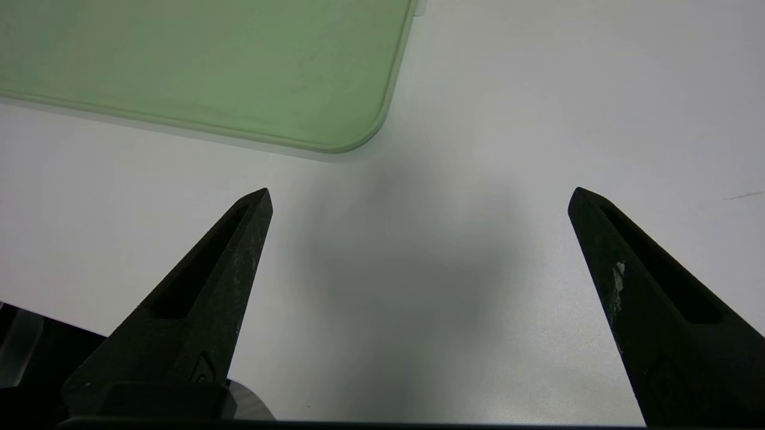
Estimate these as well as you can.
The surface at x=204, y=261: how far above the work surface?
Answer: 14.2 centimeters
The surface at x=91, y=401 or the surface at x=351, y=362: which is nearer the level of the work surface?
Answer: the surface at x=351, y=362
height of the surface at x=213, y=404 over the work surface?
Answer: 16.6 centimeters
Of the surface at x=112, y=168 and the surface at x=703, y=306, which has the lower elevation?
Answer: the surface at x=112, y=168
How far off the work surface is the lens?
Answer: 21.9 centimeters
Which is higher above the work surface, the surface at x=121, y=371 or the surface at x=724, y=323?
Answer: the surface at x=121, y=371
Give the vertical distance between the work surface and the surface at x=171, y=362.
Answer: 16.1 centimeters
